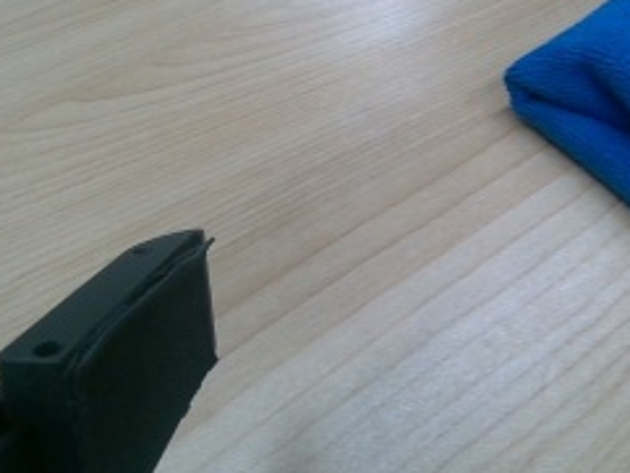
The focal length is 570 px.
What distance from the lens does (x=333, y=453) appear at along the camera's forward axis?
0.432 ft

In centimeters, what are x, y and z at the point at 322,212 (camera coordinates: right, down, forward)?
(0.3, -0.7, 16.7)

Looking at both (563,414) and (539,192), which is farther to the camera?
(539,192)

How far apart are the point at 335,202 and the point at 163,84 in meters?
0.08

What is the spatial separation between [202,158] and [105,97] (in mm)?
47

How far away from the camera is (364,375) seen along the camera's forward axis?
14.0cm

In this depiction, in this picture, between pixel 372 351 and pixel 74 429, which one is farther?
pixel 372 351

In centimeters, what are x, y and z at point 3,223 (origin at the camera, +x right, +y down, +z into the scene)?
(-9.0, -0.4, 18.0)

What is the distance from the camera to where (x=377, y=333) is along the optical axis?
0.477ft

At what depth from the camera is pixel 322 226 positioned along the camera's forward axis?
165 mm

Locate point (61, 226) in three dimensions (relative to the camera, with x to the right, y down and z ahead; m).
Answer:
(-0.073, -0.003, 0.177)

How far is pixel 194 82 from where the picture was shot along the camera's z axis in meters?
0.20

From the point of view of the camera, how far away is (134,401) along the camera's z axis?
75 millimetres

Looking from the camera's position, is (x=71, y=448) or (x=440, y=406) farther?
(x=440, y=406)

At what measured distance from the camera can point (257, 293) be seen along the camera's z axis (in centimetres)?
15.6

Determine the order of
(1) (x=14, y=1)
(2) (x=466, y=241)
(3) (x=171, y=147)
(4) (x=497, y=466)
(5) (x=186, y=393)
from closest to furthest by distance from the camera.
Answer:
(5) (x=186, y=393) < (4) (x=497, y=466) < (2) (x=466, y=241) < (3) (x=171, y=147) < (1) (x=14, y=1)

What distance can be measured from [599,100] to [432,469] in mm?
111

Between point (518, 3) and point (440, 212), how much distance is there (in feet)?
0.34

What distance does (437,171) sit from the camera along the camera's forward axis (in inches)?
6.70

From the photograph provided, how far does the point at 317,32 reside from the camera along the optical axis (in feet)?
0.69

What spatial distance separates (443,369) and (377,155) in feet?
0.23

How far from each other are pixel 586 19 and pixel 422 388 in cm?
12.2

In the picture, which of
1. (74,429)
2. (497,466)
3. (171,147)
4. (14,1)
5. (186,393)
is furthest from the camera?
(14,1)
